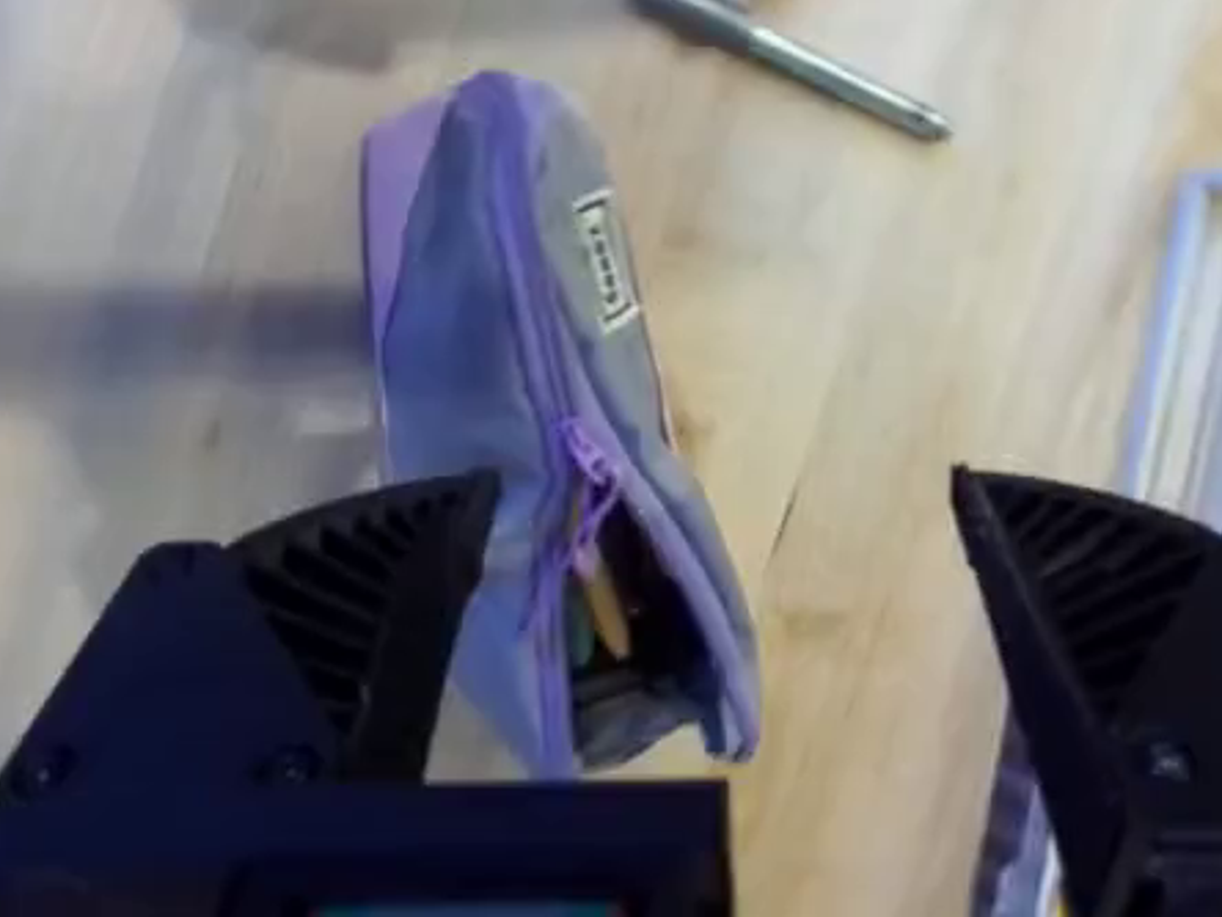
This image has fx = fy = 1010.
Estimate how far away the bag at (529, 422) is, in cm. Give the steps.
Real size ≈ 21.8 cm
Edge pixels: (428, 102), (635, 756)
Apparent size = sqrt((635 - 428)^2 + (756 - 102)^2) = 686 px
Distance = focal length * real size / apparent size = 1010 * 21.8 / 686 = 32.1 cm
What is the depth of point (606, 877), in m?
0.10
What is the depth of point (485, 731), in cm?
36.3
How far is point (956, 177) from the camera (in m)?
0.42
